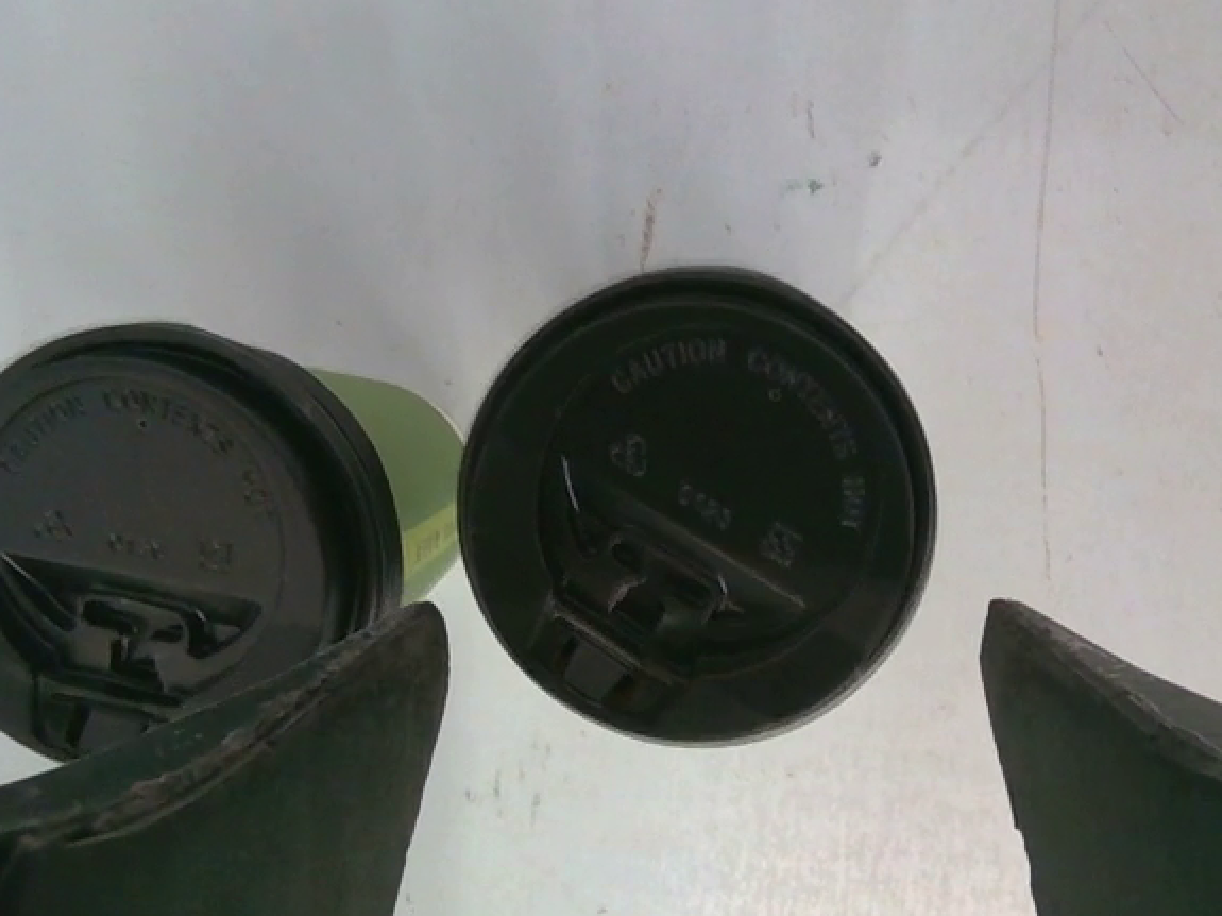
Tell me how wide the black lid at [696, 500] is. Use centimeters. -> Approx. 8.5 cm.
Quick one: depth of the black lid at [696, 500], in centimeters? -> Approx. 15.8 cm.
